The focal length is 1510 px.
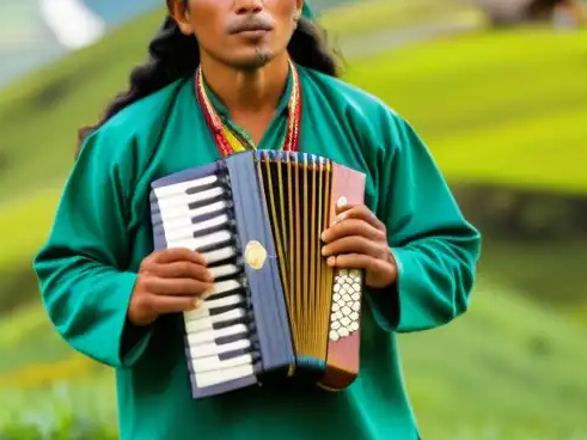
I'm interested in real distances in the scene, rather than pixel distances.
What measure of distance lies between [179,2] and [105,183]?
0.66 metres

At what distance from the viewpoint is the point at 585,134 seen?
40.2 metres

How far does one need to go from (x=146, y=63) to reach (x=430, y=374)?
13657 millimetres

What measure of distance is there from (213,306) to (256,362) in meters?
0.22

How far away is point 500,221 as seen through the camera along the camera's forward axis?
3510 cm

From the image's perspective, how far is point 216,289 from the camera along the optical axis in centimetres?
456

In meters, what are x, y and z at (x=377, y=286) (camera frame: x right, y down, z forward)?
(0.26, 0.21, 4.80)

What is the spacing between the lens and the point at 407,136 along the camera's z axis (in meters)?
5.22

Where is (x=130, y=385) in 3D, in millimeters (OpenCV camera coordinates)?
(-535, 543, 4992)

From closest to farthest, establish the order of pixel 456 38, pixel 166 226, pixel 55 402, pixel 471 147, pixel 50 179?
pixel 166 226
pixel 55 402
pixel 471 147
pixel 456 38
pixel 50 179

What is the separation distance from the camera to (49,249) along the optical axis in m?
4.96

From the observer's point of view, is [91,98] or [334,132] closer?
[334,132]

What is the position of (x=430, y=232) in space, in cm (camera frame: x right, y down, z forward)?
(47, 4, 515)

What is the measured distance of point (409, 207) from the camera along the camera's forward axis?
5.12 m

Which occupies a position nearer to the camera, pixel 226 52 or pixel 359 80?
pixel 226 52

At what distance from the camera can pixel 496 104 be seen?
1815 inches

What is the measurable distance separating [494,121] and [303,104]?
39.9 meters

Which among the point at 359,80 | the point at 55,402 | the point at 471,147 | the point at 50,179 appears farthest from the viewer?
the point at 50,179

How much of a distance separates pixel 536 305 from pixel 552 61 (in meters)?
20.9

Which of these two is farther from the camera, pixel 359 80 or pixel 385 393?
pixel 359 80

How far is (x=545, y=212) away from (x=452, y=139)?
759 centimetres

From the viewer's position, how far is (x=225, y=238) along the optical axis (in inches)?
179

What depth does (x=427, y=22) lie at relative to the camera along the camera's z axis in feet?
234
